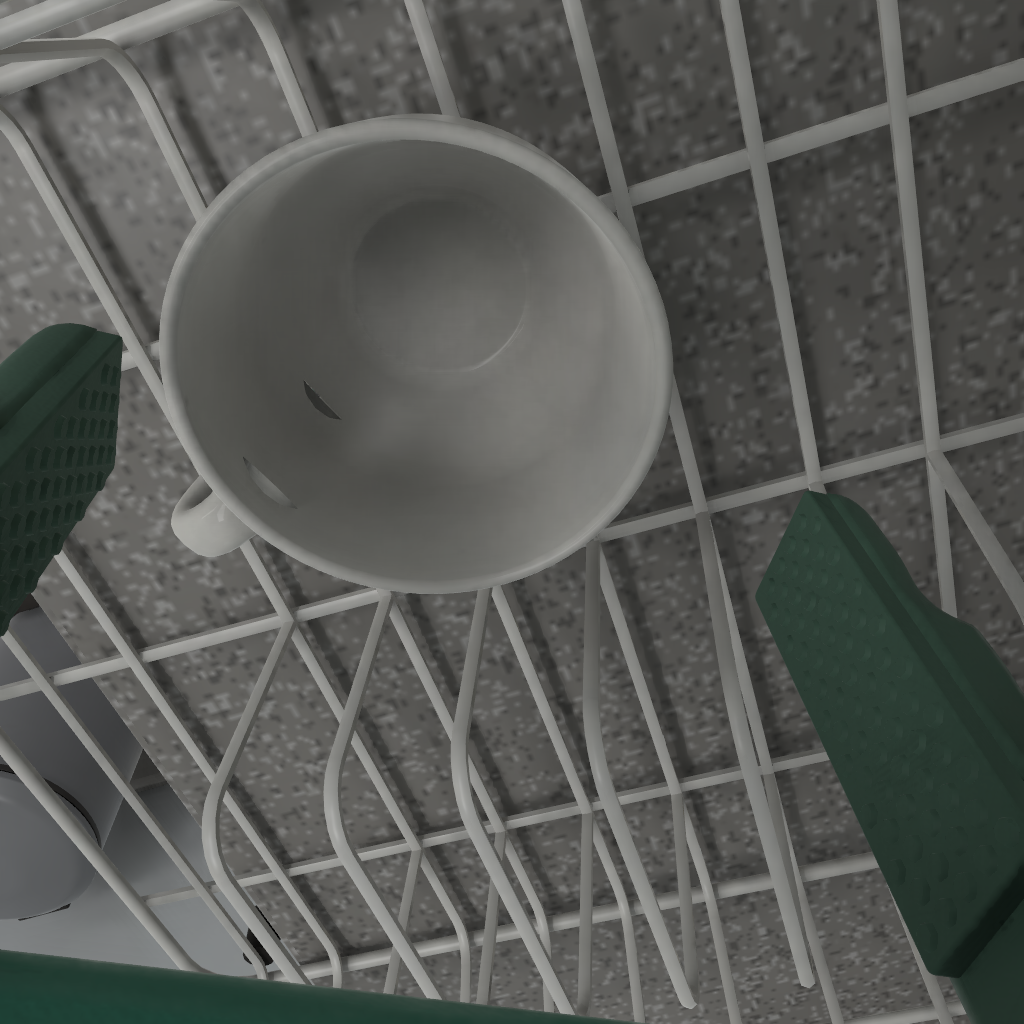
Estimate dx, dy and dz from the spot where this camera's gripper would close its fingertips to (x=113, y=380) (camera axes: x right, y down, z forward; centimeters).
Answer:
(-4.8, -1.3, -1.6)

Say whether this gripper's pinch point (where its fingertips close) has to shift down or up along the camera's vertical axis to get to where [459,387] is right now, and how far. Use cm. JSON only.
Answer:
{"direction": "up", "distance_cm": 2.4}

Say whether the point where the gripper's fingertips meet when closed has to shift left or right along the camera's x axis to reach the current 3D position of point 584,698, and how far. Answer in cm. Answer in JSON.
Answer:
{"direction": "right", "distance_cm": 2.2}

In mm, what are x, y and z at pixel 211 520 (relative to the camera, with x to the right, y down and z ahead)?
(-58, 2, 182)

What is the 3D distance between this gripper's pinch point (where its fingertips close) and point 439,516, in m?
0.06

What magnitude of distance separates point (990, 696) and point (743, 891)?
24.6cm

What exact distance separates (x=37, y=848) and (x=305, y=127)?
1109mm

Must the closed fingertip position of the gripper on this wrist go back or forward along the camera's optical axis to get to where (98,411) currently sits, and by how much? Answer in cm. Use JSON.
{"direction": "back", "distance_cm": 1.9}

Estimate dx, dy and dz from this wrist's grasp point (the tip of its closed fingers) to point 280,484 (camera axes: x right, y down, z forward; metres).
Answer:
(-0.039, 0.000, 0.041)

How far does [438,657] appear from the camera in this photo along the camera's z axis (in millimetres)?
289

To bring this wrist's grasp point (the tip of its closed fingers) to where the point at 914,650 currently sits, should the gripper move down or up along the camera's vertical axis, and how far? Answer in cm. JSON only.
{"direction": "down", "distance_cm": 2.2}

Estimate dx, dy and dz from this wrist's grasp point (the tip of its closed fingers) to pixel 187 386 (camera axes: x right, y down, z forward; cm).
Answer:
(-5.0, -1.7, 1.9)

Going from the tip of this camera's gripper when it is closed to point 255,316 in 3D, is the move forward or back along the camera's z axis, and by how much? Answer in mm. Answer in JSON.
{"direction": "forward", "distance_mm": 45}

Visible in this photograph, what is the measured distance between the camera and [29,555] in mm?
110

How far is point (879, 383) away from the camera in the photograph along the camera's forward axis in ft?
0.82

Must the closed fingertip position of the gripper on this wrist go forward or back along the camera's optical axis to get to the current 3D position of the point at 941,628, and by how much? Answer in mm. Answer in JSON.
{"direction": "back", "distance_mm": 27}

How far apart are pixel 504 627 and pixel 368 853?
0.339 feet

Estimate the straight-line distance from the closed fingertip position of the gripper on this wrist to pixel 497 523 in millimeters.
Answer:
49

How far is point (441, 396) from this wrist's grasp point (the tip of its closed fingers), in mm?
76

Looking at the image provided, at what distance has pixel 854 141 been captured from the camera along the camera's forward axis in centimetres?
21.8
